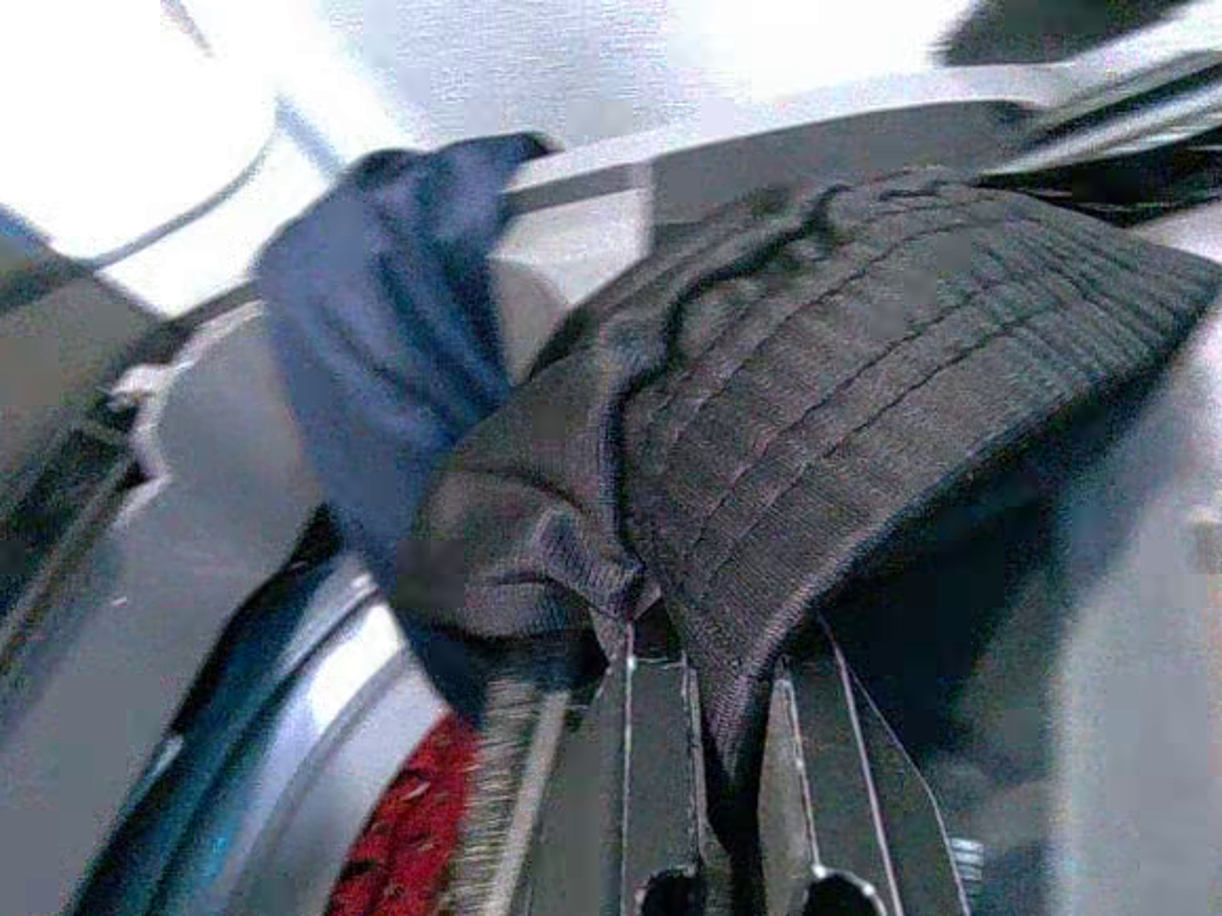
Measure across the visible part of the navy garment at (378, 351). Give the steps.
Actual span ~ 13.2 cm
Opposite edges: (350, 544), (408, 153)
Span in pixels = sqrt((408 - 350)**2 + (544 - 153)**2) = 395 px
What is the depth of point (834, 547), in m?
0.083
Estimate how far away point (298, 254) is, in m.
0.279
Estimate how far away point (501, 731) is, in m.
0.121
